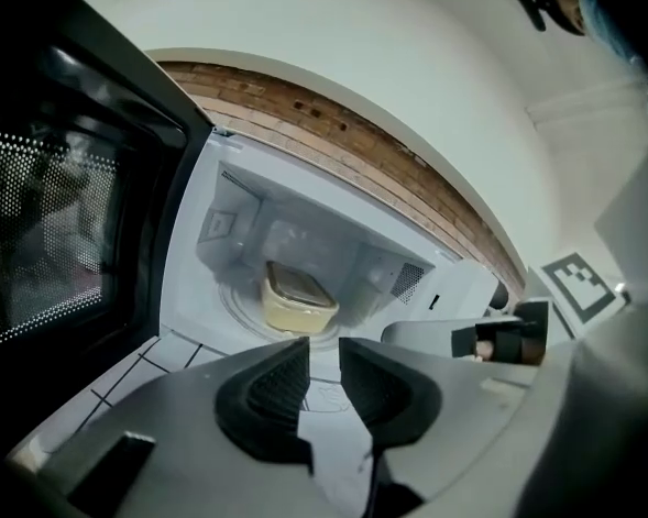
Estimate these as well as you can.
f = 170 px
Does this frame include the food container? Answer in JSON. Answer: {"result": true}
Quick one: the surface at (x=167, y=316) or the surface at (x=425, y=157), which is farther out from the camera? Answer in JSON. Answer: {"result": "surface at (x=425, y=157)"}
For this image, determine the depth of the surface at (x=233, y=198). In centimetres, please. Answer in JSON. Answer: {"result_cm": 22.8}
